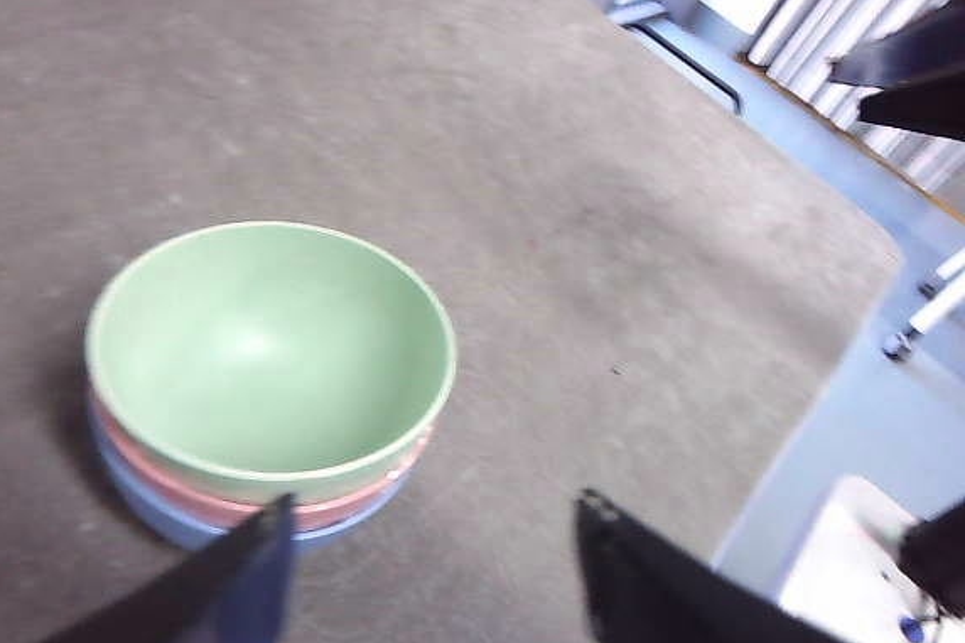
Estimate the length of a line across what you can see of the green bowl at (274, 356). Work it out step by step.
Physical span ≈ 15.2 cm
Opposite edges: (86, 362), (454, 362)
Span in the image = 454 − 86 = 368 px
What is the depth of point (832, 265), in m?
0.769
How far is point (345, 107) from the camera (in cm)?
65.9
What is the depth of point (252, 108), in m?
0.612
